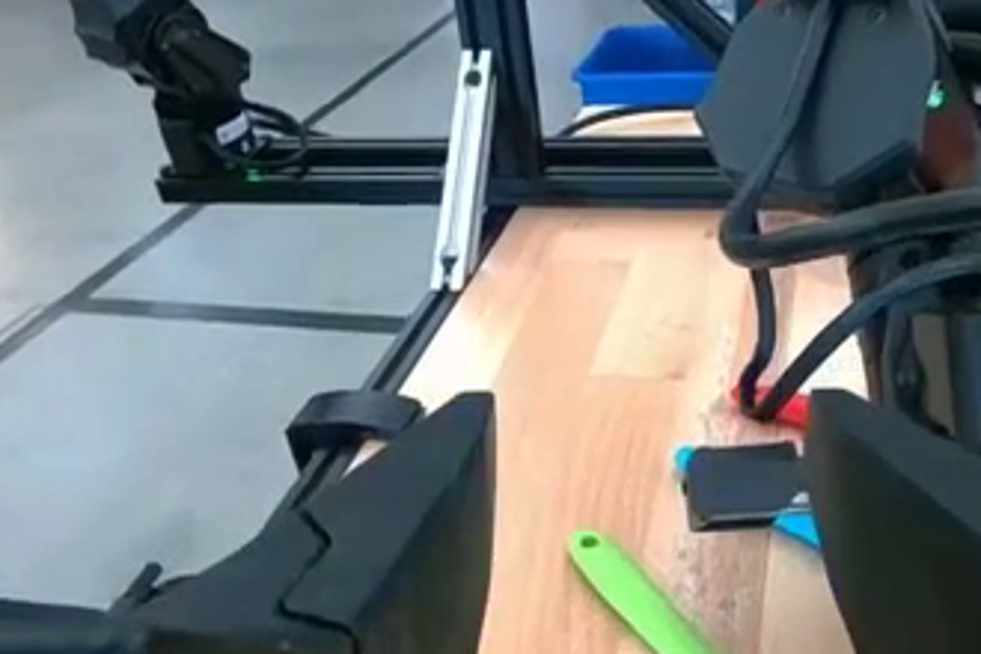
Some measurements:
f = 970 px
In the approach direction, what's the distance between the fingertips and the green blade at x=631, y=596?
Close to 18.2 cm.
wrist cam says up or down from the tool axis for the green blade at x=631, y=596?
Down, in the camera frame.
